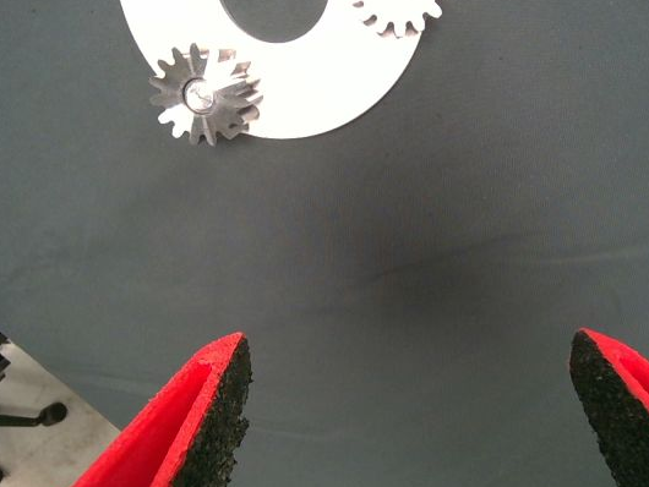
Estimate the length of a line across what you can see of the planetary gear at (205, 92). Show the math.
Physical size: about 3.4 cm
Opposite edges: (188, 54), (224, 136)
Size in pixels = sqrt((224 - 188)^2 + (136 - 54)^2) = 90 px
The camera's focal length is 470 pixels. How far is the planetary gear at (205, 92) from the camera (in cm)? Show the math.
Distance from the camera = focal length * physical size / size in pixels = 470 * 3.4 / 90 = 17.8 cm
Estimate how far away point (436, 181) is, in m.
0.239
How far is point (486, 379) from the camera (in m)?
0.286
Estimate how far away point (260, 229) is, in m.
0.252
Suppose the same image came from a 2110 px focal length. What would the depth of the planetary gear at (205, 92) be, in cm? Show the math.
Distance from the camera = focal length * physical size / size in pixels = 2110 * 3.4 / 90 = 79.7 cm
